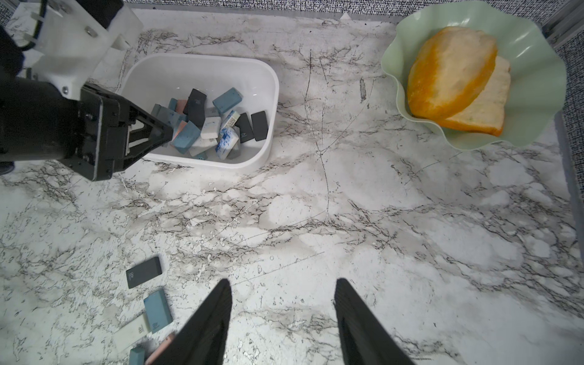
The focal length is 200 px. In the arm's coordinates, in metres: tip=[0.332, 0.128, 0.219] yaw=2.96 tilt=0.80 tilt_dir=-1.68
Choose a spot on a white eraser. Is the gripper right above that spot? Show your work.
White eraser: at (137, 328)
Spot straight below the gripper: (295, 267)
Offset right in the image ≈ -0.216 m
Offset up in the image ≈ -0.076 m
Image right, in the arm's axes = (cos(yaw), sin(yaw)) = (cos(2.96), sin(2.96)) = (-0.984, 0.181)
Image up, in the arm's axes = (-sin(yaw), cos(yaw)) = (-0.181, -0.984)
Move = offset right × image right + offset up × image up = -0.216 × (-0.984, 0.181) + (-0.076) × (-0.181, -0.984) = (0.226, 0.036) m
New position = tip + move = (0.332, 0.128) + (0.226, 0.036) = (0.558, 0.164) m
Distance to move = √(0.226² + 0.036²) = 0.229 m
Lined up (within 0.02 m)? 0.229 ≥ 0.02, so no
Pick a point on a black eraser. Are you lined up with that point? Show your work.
Black eraser: at (147, 270)
Spot straight below the gripper: (295, 267)
Offset right in the image ≈ -0.215 m
Offset up in the image ≈ -0.007 m
Image right, in the arm's axes = (cos(yaw), sin(yaw)) = (cos(2.96), sin(2.96)) = (-0.984, 0.181)
Image up, in the arm's axes = (-sin(yaw), cos(yaw)) = (-0.181, -0.984)
Move = offset right × image right + offset up × image up = -0.215 × (-0.984, 0.181) + (-0.007) × (-0.181, -0.984) = (0.213, -0.032) m
New position = tip + move = (0.332, 0.128) + (0.213, -0.032) = (0.545, 0.096) m
Distance to move = √(0.213² + (-0.032)²) = 0.215 m
Lined up (within 0.02 m)? 0.215 ≥ 0.02, so no
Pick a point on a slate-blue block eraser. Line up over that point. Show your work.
Slate-blue block eraser: at (155, 303)
Spot straight below the gripper: (295, 267)
Offset right in the image ≈ -0.194 m
Offset up in the image ≈ -0.046 m
Image right, in the arm's axes = (cos(yaw), sin(yaw)) = (cos(2.96), sin(2.96)) = (-0.984, 0.181)
Image up, in the arm's axes = (-sin(yaw), cos(yaw)) = (-0.181, -0.984)
Move = offset right × image right + offset up × image up = -0.194 × (-0.984, 0.181) + (-0.046) × (-0.181, -0.984) = (0.199, 0.010) m
New position = tip + move = (0.332, 0.128) + (0.199, 0.010) = (0.531, 0.138) m
Distance to move = √(0.199² + 0.010²) = 0.199 m
Lined up to begin with (within 0.02 m)? 0.199 ≥ 0.02, so no
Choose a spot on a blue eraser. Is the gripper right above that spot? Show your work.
Blue eraser: at (230, 99)
Spot straight below the gripper: (295, 267)
Offset right in the image ≈ -0.111 m
Offset up in the image ≈ 0.252 m
Image right, in the arm's axes = (cos(yaw), sin(yaw)) = (cos(2.96), sin(2.96)) = (-0.984, 0.181)
Image up, in the arm's axes = (-sin(yaw), cos(yaw)) = (-0.181, -0.984)
Move = offset right × image right + offset up × image up = -0.111 × (-0.984, 0.181) + 0.252 × (-0.181, -0.984) = (0.064, -0.268) m
New position = tip + move = (0.332, 0.128) + (0.064, -0.268) = (0.396, -0.140) m
Distance to move = √(0.064² + (-0.268)²) = 0.276 m
Lined up (within 0.02 m)? 0.276 ≥ 0.02, so no
